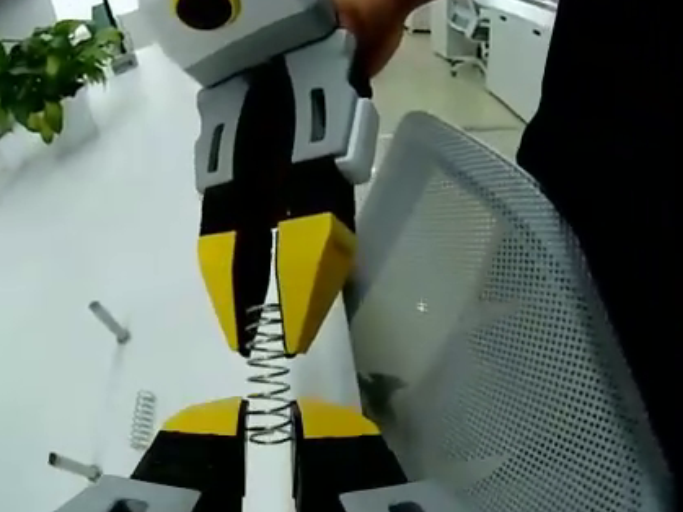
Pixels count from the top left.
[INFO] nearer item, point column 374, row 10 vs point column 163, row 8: Point column 163, row 8.
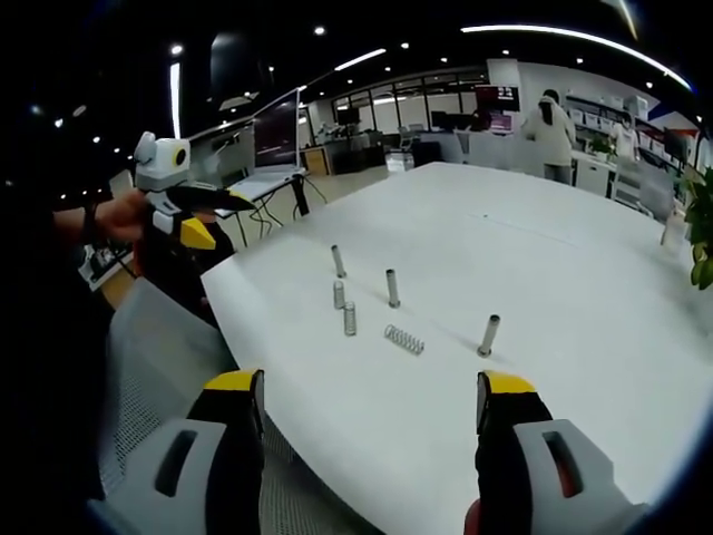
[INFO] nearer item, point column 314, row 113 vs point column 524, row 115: Point column 524, row 115.
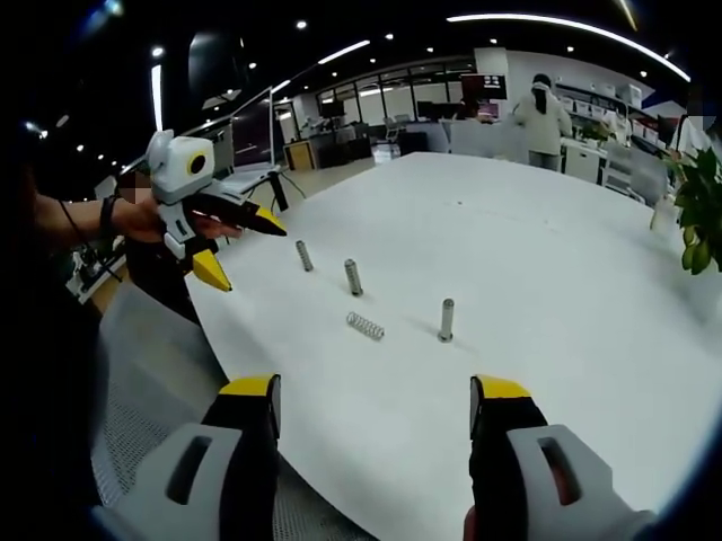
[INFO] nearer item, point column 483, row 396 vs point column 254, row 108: Point column 483, row 396.
